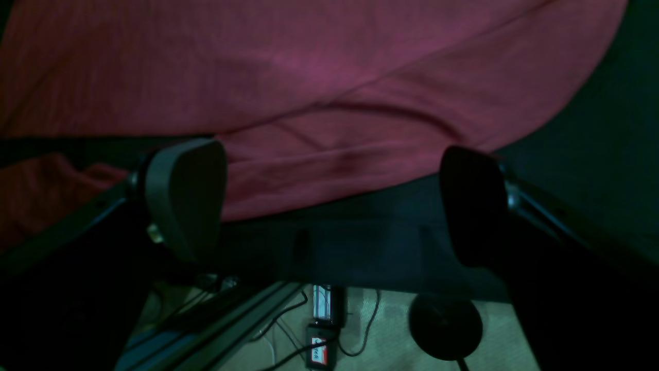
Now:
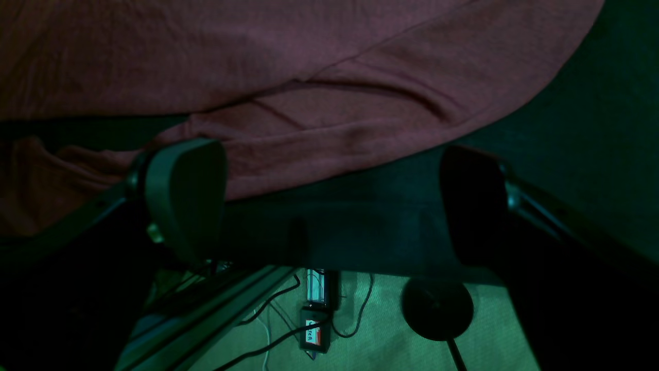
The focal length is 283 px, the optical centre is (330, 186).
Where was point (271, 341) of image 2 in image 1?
[277, 360]
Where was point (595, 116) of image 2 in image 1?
[609, 140]
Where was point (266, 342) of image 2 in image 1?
[271, 361]
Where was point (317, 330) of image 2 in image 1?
[323, 348]
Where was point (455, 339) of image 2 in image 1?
[465, 358]
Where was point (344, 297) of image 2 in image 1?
[350, 313]
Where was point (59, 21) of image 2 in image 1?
[90, 45]
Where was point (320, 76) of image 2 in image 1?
[341, 100]
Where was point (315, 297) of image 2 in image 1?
[321, 313]
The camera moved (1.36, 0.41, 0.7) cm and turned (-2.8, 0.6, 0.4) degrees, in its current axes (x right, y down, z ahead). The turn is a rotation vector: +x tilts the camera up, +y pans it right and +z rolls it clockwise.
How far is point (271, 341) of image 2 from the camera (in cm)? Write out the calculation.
In image 1: (277, 360)
Lens distortion: small
With the camera's turn undone = (277, 360) rotated by (2.8, -0.6, -0.4) degrees = (277, 342)
Parallax in x = 277 − 271 = 6 px, too small to triangulate
Estimated depth ≈ 100.7 cm
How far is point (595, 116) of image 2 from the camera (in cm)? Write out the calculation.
In image 1: (609, 140)
Lens distortion: small
With the camera's turn undone = (609, 140) rotated by (2.8, -0.6, -0.4) degrees = (605, 124)
Parallax in x = 605 − 595 = 10 px
Pixels from centre = 605 − 330 = 275 px
Depth = (focal length × move right − pixels from centre × move ahead) ÷ parallax = (283 × 1.36 − 275 × 0.7) ÷ 10 = (384.88 − 192.5) ÷ 10 = 192.38 ÷ 10 = 19.2 cm
